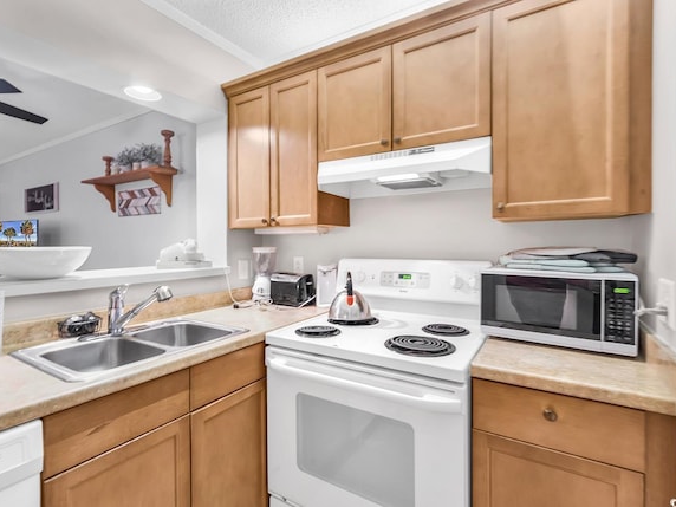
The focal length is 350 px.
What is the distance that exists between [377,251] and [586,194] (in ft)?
3.35

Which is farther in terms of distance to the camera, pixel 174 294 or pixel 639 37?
pixel 174 294

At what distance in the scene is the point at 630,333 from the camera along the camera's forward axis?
3.76 ft

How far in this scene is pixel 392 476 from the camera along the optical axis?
125 cm

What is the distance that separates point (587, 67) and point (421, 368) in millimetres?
1186

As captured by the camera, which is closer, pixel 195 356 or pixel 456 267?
pixel 195 356

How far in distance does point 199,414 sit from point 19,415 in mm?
549

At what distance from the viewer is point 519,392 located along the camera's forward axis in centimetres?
106

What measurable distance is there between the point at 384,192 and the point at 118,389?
4.96 ft

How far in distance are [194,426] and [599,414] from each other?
4.12ft

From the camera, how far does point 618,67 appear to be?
120cm

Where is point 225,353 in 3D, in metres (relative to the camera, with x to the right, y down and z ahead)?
(-0.44, 0.39, 1.35)

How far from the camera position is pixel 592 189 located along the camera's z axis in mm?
1255

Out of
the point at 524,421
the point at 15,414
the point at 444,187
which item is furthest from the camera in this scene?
the point at 444,187

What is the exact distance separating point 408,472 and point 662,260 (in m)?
1.05

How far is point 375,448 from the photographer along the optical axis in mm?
1287

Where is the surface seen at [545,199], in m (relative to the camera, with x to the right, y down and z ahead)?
(0.77, -0.20, 1.33)

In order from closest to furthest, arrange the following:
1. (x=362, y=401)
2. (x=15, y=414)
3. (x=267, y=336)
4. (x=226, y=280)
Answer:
(x=15, y=414) → (x=362, y=401) → (x=267, y=336) → (x=226, y=280)

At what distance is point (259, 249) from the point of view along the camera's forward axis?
2.27 m

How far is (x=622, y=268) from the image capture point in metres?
1.24

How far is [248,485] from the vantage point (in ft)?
4.79

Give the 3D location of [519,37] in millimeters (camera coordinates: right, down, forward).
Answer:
(687, -822, 1358)

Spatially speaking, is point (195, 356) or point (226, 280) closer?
point (195, 356)
